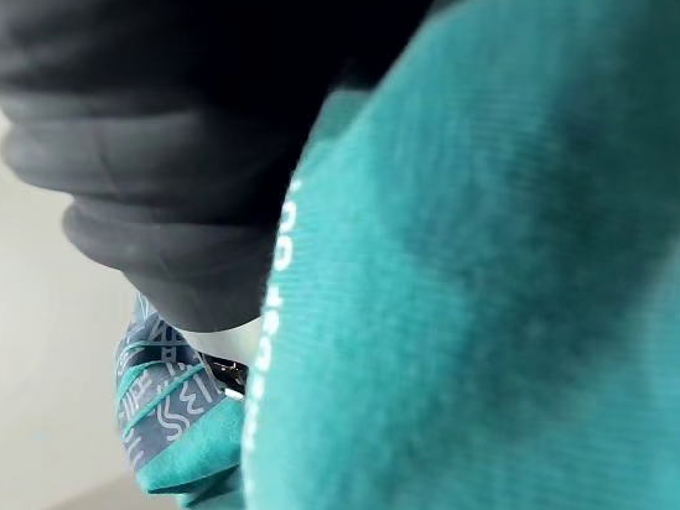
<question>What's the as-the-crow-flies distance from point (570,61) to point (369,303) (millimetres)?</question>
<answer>It comes to 32 millimetres.</answer>
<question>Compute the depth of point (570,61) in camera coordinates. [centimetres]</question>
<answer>It's about 3.7 centimetres away.</answer>
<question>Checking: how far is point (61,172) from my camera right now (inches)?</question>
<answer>About 2.5 inches from the camera.</answer>
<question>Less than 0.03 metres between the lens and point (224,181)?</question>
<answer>No.</answer>
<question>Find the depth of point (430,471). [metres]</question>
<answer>0.039 metres or so.</answer>
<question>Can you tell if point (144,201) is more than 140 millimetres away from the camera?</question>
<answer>No.</answer>
